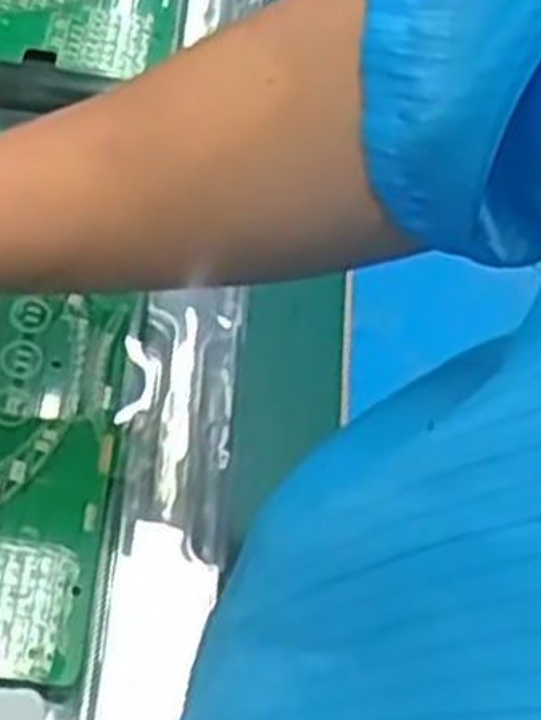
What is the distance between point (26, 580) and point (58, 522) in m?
0.03

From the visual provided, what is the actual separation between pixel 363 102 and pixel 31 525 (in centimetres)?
20.0

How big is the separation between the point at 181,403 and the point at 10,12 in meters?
0.21

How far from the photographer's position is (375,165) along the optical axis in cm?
33.7

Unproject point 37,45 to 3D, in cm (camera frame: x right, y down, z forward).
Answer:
(-10.9, -14.7, 53.8)

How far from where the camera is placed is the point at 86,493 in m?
0.44

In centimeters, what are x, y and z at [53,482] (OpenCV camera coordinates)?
(-8.0, 4.5, 44.4)

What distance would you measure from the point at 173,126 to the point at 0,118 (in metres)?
0.21

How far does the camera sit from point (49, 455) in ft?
1.47

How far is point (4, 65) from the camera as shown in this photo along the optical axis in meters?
0.53

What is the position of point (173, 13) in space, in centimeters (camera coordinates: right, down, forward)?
(-4.8, -17.2, 57.6)

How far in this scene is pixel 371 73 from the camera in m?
0.33

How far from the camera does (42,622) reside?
1.360 feet

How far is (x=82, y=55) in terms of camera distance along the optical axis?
54.3cm

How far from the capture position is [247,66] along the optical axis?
0.34 m

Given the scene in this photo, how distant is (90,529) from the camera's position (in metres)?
0.44
